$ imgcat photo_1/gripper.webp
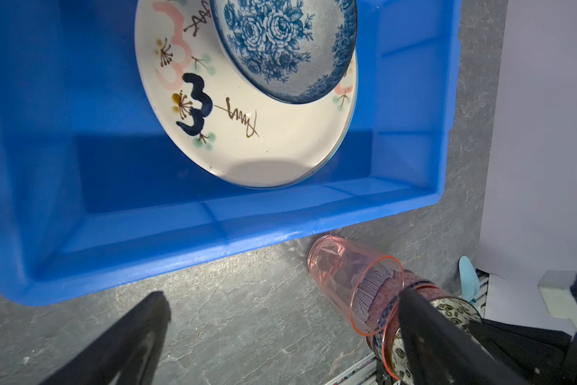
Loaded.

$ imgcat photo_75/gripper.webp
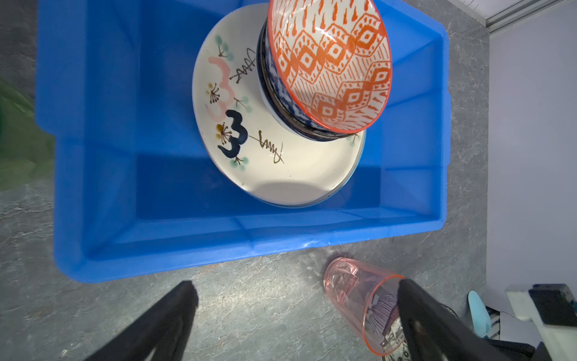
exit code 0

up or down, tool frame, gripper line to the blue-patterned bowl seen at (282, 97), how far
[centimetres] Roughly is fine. Moving 7 centimetres up aligns it.
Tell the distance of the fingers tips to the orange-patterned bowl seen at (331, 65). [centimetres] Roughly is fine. Distance is 19 centimetres.
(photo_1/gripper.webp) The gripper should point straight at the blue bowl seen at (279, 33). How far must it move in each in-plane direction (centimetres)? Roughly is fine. 0 centimetres to the right and 10 centimetres up, then it's aligned.
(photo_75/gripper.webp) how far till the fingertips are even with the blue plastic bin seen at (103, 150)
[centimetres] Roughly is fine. Estimated 7 centimetres.
